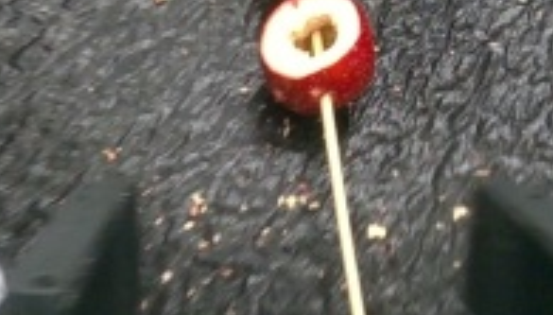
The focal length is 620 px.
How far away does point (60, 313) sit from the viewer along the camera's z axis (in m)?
0.066

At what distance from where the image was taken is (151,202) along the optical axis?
0.150 metres

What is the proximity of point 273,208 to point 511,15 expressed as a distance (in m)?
0.099

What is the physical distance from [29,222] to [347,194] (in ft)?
0.258

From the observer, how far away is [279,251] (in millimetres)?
149

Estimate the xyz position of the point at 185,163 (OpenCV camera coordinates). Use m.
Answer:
(-0.024, 0.002, 0.158)

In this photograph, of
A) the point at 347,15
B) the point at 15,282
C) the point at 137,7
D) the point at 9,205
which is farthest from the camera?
the point at 137,7

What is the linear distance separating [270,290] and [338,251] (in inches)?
0.82

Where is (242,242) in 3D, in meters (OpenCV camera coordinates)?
(-0.008, 0.021, 0.149)

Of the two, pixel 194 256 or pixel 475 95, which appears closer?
pixel 194 256

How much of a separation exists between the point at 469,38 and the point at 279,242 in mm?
89

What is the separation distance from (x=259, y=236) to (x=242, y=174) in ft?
0.060

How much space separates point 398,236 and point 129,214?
0.084m

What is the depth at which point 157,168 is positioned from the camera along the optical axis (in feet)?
0.510

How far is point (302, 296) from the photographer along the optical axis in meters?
0.142

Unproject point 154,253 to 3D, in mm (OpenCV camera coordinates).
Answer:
(-29, 23, 141)

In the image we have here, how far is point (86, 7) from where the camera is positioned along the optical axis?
174 millimetres

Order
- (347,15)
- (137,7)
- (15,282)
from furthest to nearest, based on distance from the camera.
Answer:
(137,7) > (347,15) > (15,282)

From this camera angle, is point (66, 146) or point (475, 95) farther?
point (475, 95)

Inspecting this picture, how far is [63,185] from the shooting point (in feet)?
0.474

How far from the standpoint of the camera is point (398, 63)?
18.4 centimetres

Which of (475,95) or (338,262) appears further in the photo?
(475,95)

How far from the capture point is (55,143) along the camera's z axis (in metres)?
0.150
